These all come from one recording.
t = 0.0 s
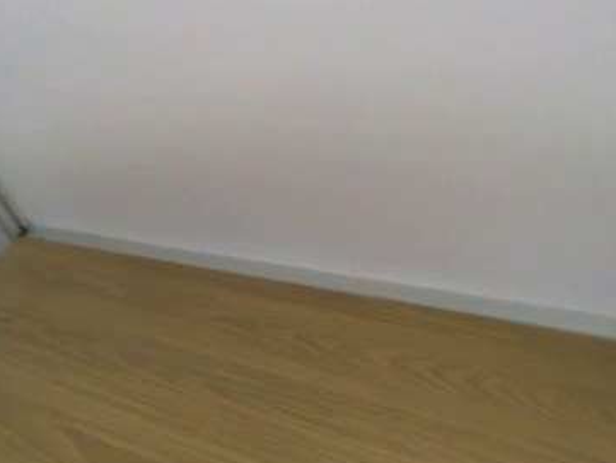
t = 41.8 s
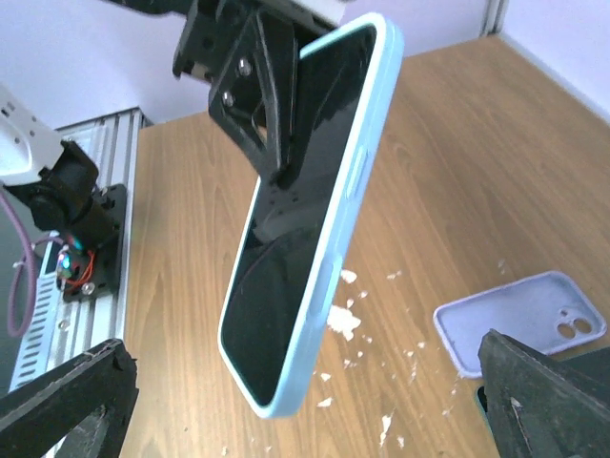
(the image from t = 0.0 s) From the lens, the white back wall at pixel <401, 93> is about 47.2 centimetres away.
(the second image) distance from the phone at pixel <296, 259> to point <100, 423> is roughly 7.8 centimetres
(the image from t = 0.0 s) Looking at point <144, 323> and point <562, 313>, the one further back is point <144, 323>.
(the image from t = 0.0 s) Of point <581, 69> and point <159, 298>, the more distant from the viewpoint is point <159, 298>.
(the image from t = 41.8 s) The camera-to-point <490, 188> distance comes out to 48.9 centimetres.
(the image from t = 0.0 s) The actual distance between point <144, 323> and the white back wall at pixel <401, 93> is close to 34.5 centimetres.
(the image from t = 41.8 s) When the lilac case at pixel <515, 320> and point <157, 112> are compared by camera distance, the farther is point <157, 112>.
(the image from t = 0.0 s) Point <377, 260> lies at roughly 59.8 centimetres from the camera.
